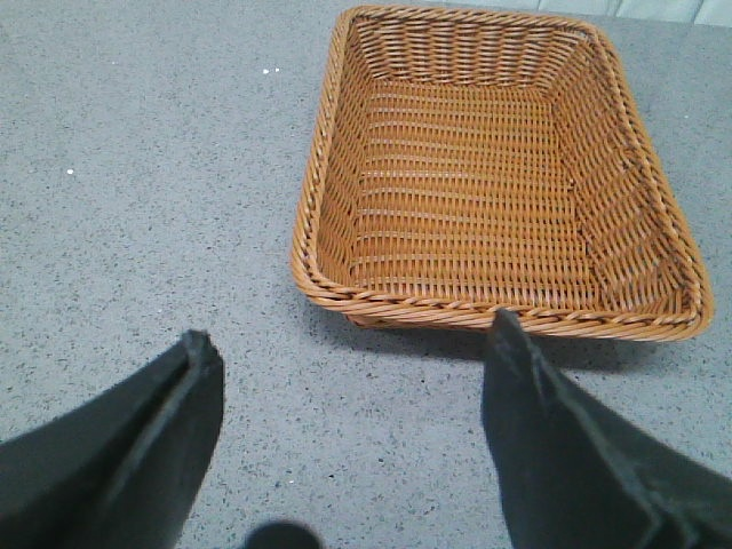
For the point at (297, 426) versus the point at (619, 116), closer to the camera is the point at (297, 426).
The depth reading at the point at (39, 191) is 17.2 in.
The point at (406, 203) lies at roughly 17.0 in from the camera.
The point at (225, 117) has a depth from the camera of 20.0 in.
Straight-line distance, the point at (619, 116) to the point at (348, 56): 8.8 in.
